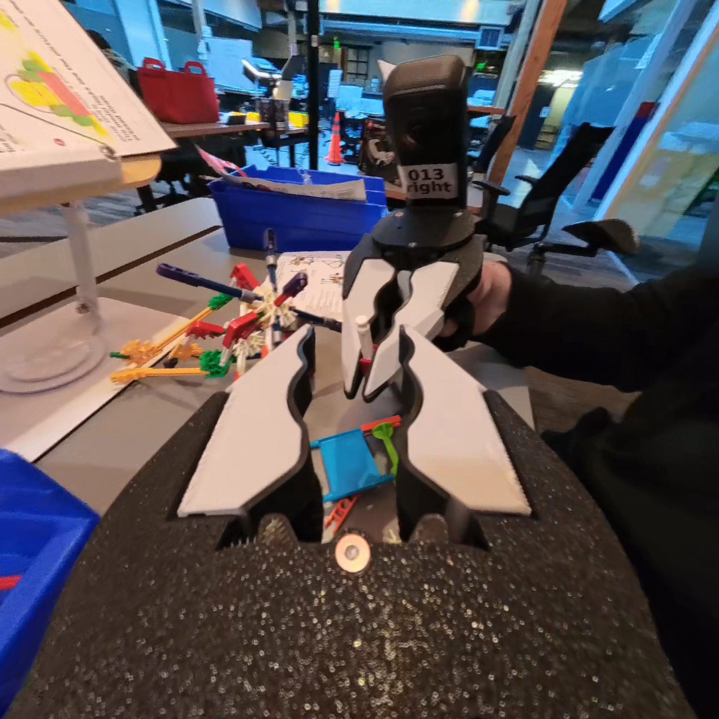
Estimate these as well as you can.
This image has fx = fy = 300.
### For my depth test, please say which of the surface at (290,551) and the surface at (500,281) is the farther object.
(A) the surface at (500,281)
(B) the surface at (290,551)
A

### If I'm looking through this camera, how far away is the surface at (688,436)?
(A) 46.9 cm
(B) 24.8 cm
B

### Compare the depth of the surface at (127,438) and the surface at (11,313). Which is farther?
(A) the surface at (127,438)
(B) the surface at (11,313)
B

### What's the distance from my viewpoint to the surface at (326,269)?
(A) 33.0 cm
(B) 48.4 cm
B

